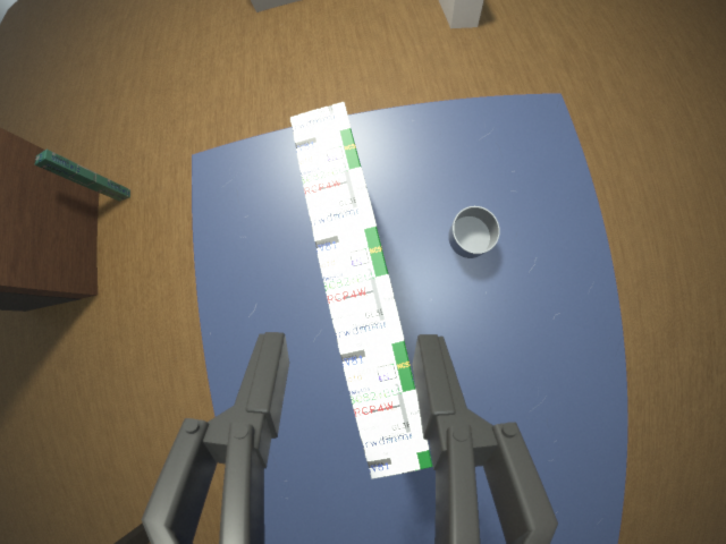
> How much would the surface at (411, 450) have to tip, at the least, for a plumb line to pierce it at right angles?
0°.
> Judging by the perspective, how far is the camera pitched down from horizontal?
81°.
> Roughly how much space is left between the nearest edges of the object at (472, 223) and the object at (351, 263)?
3.0 inches.
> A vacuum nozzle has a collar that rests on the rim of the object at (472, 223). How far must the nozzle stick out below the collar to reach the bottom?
1.4 inches.
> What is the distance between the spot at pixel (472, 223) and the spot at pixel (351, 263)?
9.2 inches.
